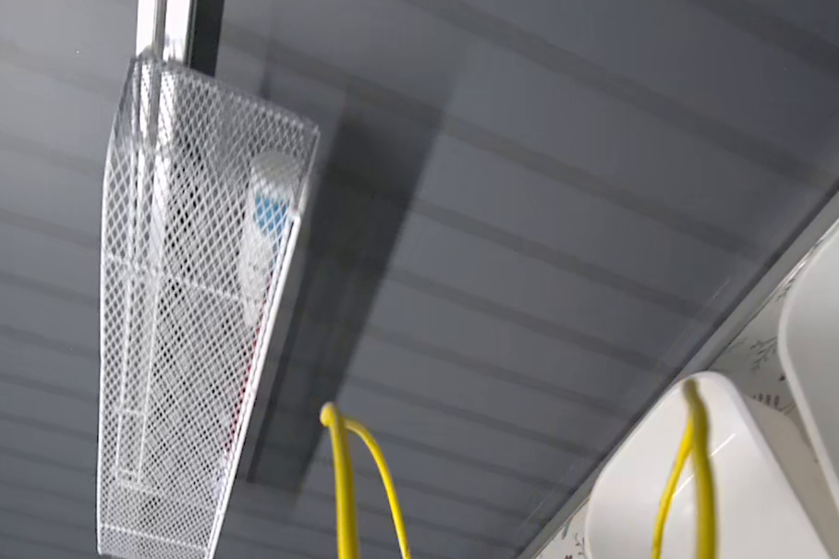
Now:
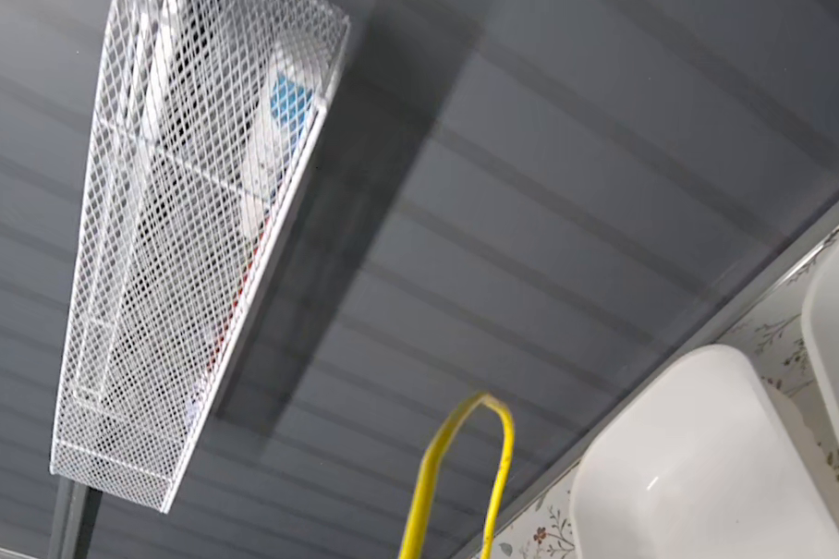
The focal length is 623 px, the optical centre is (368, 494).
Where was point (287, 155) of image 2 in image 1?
[272, 260]
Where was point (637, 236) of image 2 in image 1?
[623, 270]
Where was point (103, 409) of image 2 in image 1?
[140, 486]
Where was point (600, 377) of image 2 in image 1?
[609, 404]
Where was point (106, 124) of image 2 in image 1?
[113, 257]
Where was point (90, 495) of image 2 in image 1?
out of view
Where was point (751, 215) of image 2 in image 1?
[734, 237]
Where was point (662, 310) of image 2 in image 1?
[661, 335]
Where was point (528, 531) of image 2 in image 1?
out of view
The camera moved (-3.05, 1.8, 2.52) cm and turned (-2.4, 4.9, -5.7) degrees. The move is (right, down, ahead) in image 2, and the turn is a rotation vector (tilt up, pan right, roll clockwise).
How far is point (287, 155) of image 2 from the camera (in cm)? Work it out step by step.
Match in image 1: (272, 260)
Lens distortion: small, but non-square pixels can throw off triangulation
Estimated depth ≈ 32.5 cm
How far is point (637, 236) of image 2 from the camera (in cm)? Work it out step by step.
Match in image 1: (623, 270)
Lens distortion: small, but non-square pixels can throw off triangulation
Estimated depth ≈ 48.3 cm
